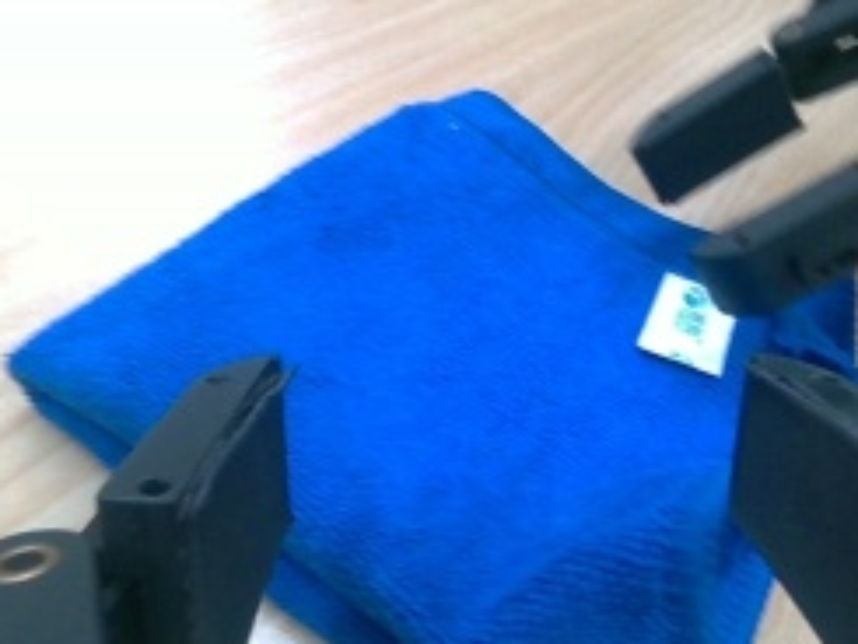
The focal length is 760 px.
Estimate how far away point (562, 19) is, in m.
0.33
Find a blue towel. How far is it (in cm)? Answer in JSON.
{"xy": [520, 565], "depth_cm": 13.7}
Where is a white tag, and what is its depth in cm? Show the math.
Position in the image: (684, 330)
Edge pixels: (653, 310), (728, 338)
Apparent span = √((728 − 653)² + (338 − 310)²) = 80 px
Actual span ≈ 2.0 cm
Depth = focal length × actual span / apparent span = 760 × 2.0 / 80 = 19.0 cm
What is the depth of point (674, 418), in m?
0.17
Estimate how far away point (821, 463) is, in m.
0.08
